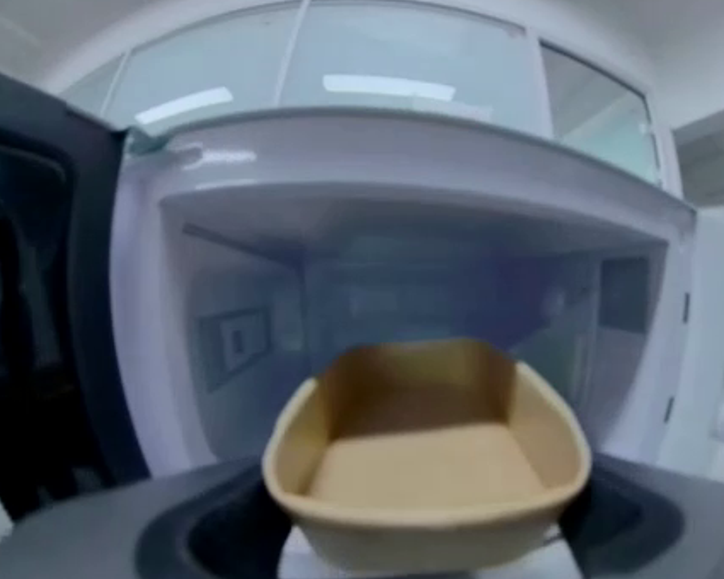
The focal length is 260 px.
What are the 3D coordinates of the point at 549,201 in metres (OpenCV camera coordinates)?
(0.085, -0.045, 0.100)

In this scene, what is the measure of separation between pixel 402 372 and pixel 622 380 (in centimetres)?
18.5

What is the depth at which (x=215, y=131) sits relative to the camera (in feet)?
0.337

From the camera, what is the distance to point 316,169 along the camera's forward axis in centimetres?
10.4

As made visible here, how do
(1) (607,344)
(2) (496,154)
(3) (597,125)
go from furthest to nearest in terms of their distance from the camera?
(3) (597,125), (1) (607,344), (2) (496,154)

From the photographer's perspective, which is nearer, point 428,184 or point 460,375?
point 428,184

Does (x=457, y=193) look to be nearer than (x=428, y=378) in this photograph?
Yes

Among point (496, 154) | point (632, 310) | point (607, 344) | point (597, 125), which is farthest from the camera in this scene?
point (597, 125)

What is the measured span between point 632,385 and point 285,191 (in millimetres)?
267

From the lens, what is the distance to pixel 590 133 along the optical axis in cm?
97.2

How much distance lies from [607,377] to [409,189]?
0.722 ft

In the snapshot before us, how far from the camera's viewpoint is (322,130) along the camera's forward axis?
0.101 metres

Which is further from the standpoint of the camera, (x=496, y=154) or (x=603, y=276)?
(x=603, y=276)

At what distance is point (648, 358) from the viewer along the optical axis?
11.2 cm

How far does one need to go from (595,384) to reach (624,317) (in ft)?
0.226

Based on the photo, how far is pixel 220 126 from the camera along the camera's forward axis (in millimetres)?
102

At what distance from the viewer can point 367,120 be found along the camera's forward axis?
10.0 centimetres

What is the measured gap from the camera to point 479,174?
3.97 inches

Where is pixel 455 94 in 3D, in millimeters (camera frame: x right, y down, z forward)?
(329, -801, 885)

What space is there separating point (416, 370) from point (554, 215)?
0.140 metres

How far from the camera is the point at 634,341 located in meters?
0.124

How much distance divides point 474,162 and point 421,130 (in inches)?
1.03

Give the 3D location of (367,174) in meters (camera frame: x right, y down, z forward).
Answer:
(0.001, -0.047, 0.104)
